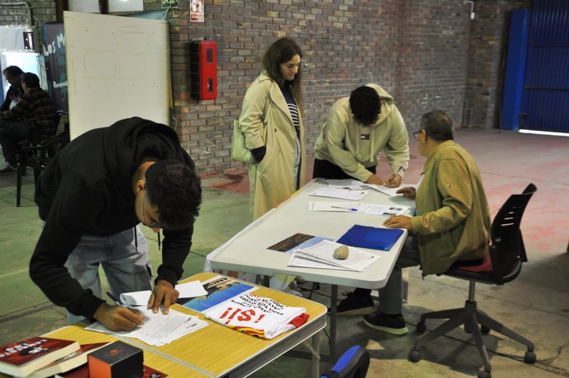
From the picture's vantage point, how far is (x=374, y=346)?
10.3 feet

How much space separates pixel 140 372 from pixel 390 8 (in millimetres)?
9635

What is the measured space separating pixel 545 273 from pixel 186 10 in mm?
4975

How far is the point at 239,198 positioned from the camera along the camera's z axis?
6438 mm

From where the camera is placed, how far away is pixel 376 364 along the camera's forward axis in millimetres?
2953

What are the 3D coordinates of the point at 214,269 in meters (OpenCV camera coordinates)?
(-0.33, 0.38, 2.59)

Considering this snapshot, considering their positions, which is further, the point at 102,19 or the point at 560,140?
the point at 560,140

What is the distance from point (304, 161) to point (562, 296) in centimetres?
206

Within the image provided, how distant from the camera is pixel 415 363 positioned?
2969 millimetres

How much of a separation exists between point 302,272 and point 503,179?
19.7 ft

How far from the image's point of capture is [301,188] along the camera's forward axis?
3875 mm

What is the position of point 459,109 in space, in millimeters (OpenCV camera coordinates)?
(4090, -1847, 12852)

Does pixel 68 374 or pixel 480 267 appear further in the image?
pixel 480 267

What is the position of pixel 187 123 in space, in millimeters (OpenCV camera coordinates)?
(-1244, -845, 7066)

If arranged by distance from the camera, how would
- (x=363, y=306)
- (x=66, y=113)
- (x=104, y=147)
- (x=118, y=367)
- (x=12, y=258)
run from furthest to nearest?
(x=66, y=113) → (x=12, y=258) → (x=363, y=306) → (x=104, y=147) → (x=118, y=367)

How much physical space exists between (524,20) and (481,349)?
11.2 metres

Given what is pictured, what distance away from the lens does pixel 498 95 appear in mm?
12844

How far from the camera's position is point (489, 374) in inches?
110

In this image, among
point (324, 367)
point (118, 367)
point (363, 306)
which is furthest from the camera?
point (363, 306)

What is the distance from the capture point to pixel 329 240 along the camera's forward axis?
2760 mm

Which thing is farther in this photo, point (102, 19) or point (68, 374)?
point (102, 19)

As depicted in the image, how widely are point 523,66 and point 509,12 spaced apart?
4.14 ft

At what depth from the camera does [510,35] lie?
488 inches
